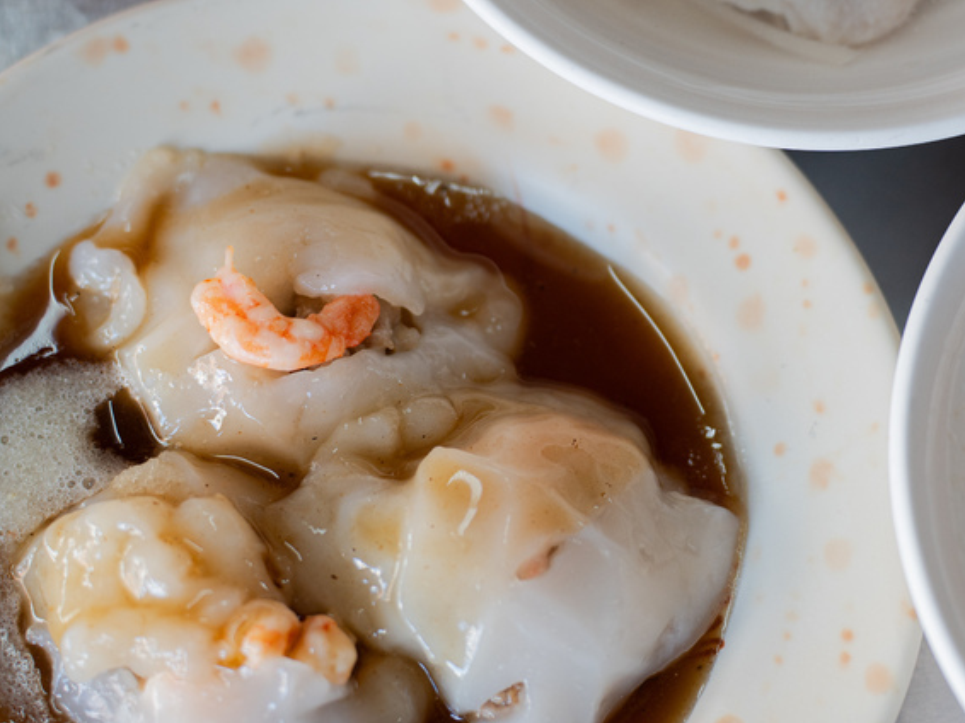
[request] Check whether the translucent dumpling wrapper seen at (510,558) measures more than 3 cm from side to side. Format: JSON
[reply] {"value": true}
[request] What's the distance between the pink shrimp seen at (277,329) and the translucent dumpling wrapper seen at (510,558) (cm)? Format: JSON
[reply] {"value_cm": 5.0}
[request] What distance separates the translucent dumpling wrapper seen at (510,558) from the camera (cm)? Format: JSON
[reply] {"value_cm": 23.7}
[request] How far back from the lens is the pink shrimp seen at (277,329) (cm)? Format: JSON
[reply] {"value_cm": 24.1}
